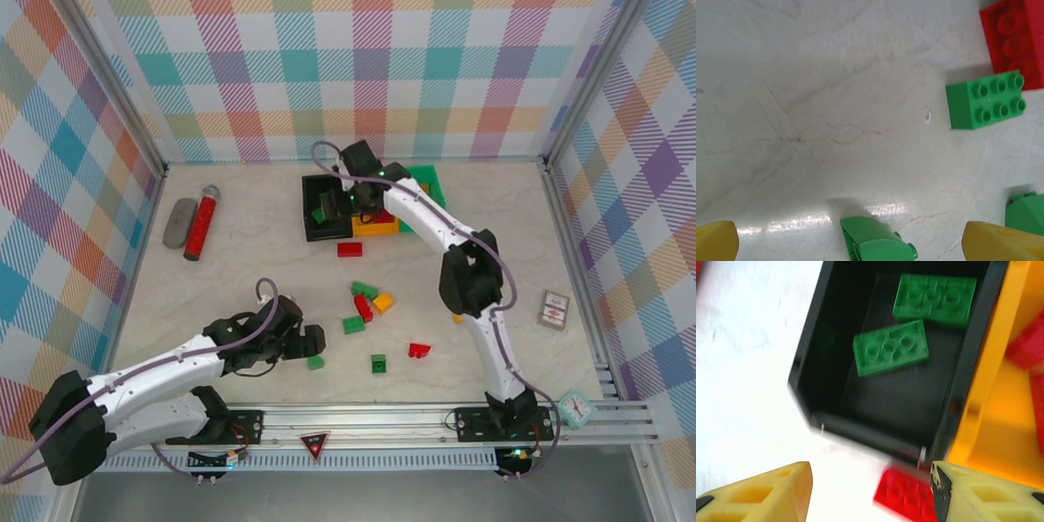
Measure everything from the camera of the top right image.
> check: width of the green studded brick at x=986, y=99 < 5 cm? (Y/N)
Y
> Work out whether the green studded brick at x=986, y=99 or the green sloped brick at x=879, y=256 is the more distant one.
the green studded brick
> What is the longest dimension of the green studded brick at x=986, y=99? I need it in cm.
5.1 cm
